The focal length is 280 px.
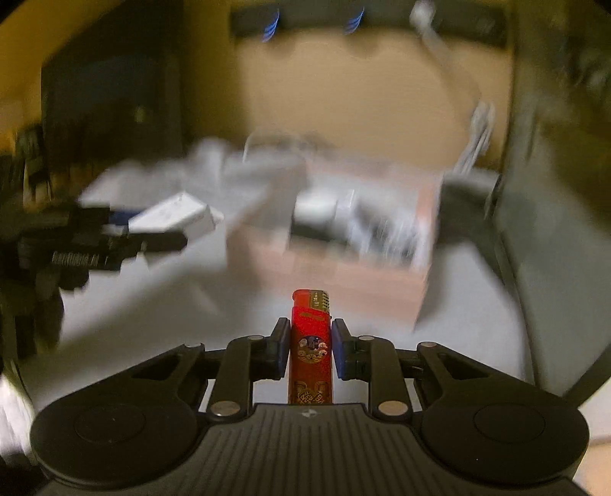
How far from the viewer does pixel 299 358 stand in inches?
4.46

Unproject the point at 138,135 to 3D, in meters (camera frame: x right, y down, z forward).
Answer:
(-0.338, -0.254, 0.468)

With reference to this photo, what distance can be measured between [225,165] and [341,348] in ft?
1.421

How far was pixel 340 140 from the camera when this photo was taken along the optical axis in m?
0.493

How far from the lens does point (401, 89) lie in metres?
0.400

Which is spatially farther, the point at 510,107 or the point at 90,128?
the point at 90,128

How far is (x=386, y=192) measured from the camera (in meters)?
0.383

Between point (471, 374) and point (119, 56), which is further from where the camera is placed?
point (119, 56)

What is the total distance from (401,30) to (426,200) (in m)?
0.293

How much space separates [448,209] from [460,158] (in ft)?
0.305

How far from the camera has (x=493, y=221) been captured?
1.142 feet

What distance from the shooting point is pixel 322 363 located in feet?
0.368

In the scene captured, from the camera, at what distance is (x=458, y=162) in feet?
1.339

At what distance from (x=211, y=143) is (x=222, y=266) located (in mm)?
269

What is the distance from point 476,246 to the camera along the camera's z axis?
1.120ft

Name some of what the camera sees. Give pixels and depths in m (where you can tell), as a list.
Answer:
- red lighter (310,351): 0.115 m
- grey cloth (153,305): 0.278 m
- open pink box (344,275): 0.245 m
- white box (172,219)

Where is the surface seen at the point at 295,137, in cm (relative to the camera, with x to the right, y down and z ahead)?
(-2.2, -23.8, 51.9)

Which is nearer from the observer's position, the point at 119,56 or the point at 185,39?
the point at 119,56
